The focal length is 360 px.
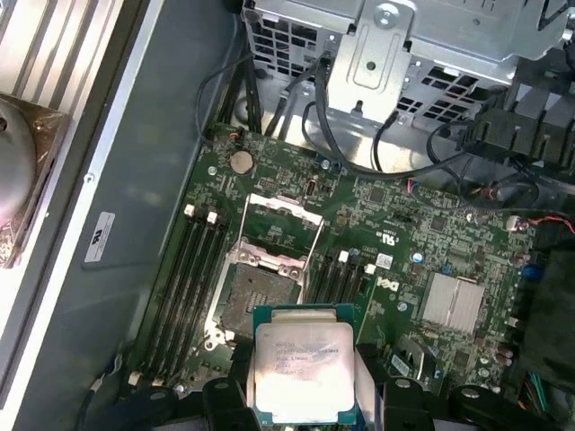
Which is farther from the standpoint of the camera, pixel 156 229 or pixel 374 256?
pixel 374 256

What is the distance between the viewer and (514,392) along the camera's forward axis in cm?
28.4

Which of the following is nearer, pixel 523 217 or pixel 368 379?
pixel 368 379

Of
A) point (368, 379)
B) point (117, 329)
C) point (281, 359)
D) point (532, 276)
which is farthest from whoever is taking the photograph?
point (532, 276)

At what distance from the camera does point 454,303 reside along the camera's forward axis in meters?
0.297

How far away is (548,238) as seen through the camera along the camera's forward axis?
293 mm

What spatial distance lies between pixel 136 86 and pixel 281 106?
180 mm

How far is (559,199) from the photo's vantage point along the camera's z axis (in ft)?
0.992

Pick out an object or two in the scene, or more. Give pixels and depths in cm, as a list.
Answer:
- green motherboard (403, 252): 31.0 cm
- cpu cover (283, 224): 31.4 cm

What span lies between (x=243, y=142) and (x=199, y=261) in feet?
0.370

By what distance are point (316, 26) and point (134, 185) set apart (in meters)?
0.163

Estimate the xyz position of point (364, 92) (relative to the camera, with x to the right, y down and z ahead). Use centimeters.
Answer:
(5.3, -8.5, 23.7)

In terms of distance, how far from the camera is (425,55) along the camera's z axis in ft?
0.792

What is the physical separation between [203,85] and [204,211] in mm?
101

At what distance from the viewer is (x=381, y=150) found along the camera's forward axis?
12.98 inches

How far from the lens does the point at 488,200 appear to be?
309 millimetres

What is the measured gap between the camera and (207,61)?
0.279 meters

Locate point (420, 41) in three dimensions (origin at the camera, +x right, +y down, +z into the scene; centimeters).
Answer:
(9.3, -12.1, 24.1)
